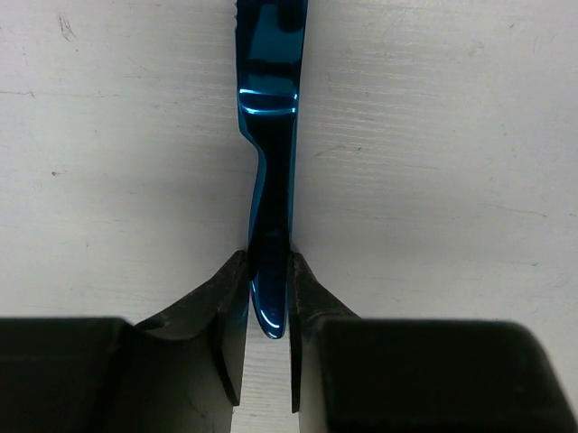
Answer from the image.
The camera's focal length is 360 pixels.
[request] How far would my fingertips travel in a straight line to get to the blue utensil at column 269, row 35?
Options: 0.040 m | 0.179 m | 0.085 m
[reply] 0.085 m
